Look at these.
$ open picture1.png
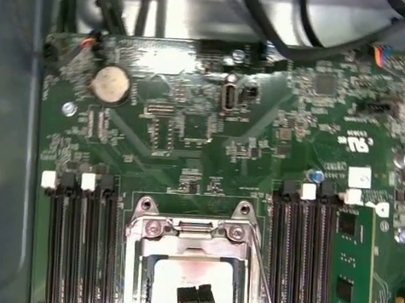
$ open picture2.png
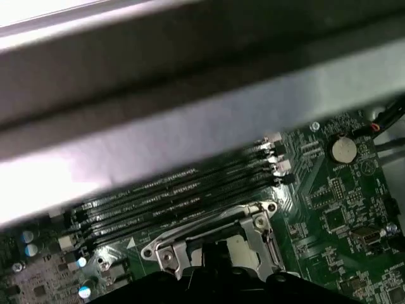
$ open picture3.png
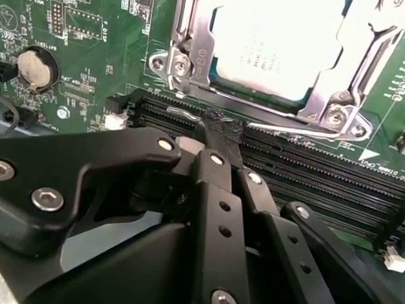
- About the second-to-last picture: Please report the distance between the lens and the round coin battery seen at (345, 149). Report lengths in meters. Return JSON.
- {"value_m": 0.186}
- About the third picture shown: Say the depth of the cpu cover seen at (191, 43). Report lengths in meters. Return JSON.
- {"value_m": 0.146}
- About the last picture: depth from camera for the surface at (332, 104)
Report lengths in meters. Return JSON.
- {"value_m": 0.143}
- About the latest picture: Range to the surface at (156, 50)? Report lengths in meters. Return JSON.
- {"value_m": 0.159}
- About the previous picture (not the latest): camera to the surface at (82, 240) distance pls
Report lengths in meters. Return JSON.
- {"value_m": 0.161}
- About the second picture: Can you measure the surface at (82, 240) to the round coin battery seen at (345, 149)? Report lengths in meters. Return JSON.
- {"value_m": 0.195}
